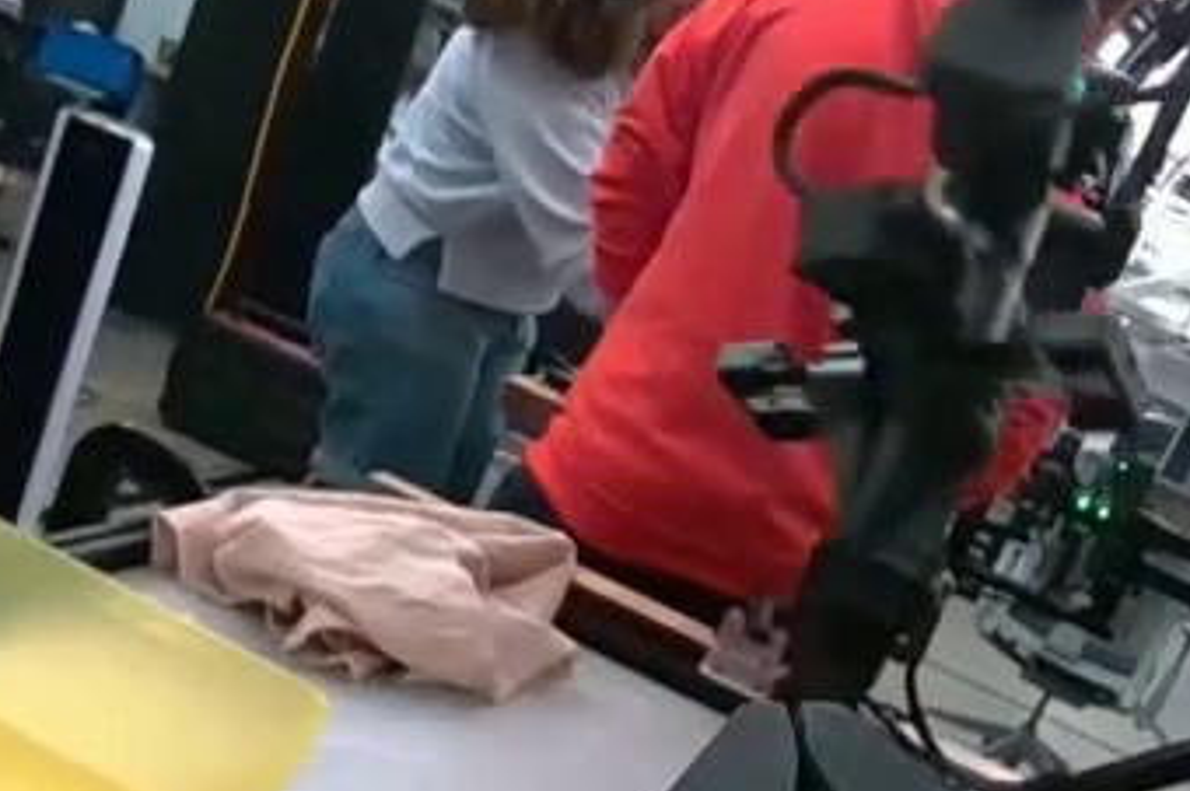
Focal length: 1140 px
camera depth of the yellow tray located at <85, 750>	41.9 cm.
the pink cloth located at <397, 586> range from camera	58.4 cm.
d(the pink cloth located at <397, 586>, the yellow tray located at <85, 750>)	18.9 cm.
